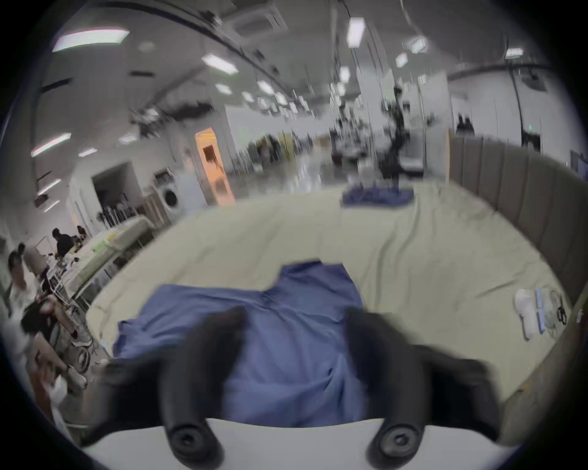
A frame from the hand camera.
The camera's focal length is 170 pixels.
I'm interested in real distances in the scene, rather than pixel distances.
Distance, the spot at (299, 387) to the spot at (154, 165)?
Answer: 827.1 centimeters.
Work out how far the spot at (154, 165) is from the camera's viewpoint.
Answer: 528.0 centimeters.
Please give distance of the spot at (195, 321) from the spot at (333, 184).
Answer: 255.4 centimeters.
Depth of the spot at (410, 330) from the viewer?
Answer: 23.9 centimeters.
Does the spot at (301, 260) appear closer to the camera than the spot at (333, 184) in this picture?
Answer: Yes.
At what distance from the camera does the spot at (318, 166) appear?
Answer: 405.5 centimeters.
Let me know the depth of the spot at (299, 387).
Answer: 19.8 centimeters.
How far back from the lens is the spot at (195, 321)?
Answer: 34.7 centimeters.
